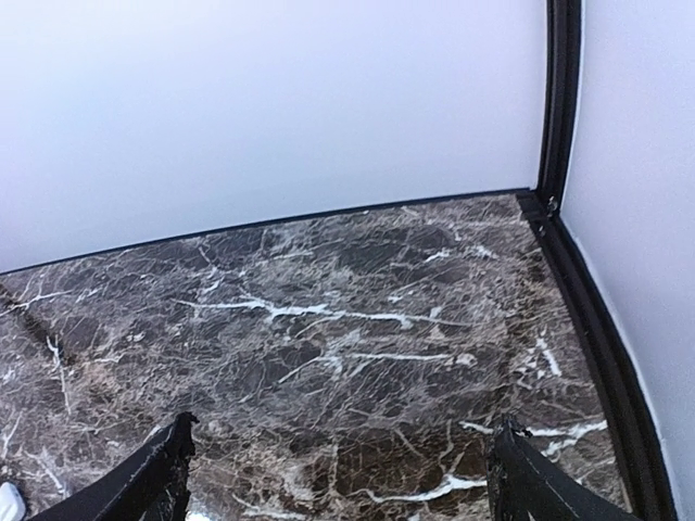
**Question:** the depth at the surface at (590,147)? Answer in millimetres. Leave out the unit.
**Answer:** 338

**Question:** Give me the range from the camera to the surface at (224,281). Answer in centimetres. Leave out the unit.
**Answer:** 41.7

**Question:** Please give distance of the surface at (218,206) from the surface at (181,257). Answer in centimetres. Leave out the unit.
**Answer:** 8.8

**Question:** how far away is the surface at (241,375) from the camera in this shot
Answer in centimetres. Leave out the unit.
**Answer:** 32.2

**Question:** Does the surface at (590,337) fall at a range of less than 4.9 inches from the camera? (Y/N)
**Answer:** N

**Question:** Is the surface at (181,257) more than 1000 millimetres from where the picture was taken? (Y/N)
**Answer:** N

